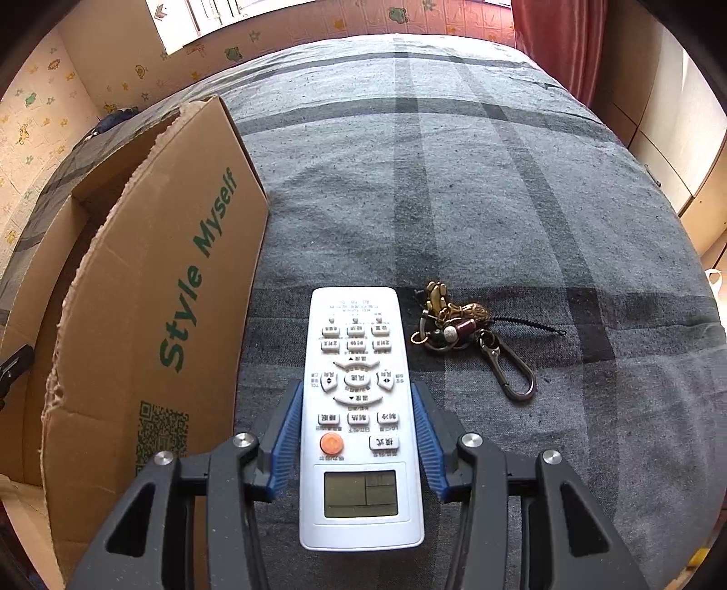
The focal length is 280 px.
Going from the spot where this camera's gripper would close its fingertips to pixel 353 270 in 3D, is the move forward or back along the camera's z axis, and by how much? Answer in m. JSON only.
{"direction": "forward", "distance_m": 0.049}

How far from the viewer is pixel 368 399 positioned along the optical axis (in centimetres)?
10.7

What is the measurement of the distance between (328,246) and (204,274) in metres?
0.089

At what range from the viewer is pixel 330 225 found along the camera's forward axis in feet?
0.641

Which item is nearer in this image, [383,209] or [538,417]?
[538,417]

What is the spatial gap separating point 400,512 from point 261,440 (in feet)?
0.181

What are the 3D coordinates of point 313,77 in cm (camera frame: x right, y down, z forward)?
(-8.3, -43.9, 37.4)

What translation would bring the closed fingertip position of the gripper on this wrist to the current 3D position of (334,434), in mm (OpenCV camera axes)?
(-10, 10, -29)

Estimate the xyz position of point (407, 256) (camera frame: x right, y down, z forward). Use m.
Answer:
(0.032, -0.037, 0.176)

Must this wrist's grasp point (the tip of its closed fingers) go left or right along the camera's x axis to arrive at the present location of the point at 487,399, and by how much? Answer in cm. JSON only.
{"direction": "right", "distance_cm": 6.7}

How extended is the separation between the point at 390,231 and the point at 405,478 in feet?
0.498

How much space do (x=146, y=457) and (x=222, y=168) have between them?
0.160 meters

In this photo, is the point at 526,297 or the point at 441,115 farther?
the point at 441,115

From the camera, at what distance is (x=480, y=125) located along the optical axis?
0.244 metres

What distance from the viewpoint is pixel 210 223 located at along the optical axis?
0.133 metres

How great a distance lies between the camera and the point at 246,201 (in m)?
0.175

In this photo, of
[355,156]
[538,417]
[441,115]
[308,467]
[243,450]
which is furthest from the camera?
[441,115]

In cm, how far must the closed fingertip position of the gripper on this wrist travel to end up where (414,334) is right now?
4.8

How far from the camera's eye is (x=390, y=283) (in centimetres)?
17.1

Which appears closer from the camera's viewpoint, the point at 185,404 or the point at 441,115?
the point at 185,404

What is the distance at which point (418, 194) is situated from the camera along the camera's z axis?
7.86 inches

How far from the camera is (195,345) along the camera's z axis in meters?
0.117

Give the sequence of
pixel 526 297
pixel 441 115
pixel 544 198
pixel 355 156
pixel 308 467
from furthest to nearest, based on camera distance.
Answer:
1. pixel 441 115
2. pixel 355 156
3. pixel 544 198
4. pixel 526 297
5. pixel 308 467

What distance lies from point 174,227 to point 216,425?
0.101m

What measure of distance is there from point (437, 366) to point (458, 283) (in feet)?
0.176

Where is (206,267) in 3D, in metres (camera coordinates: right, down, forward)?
(-0.080, -0.025, 0.130)

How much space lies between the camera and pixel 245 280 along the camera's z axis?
173 millimetres
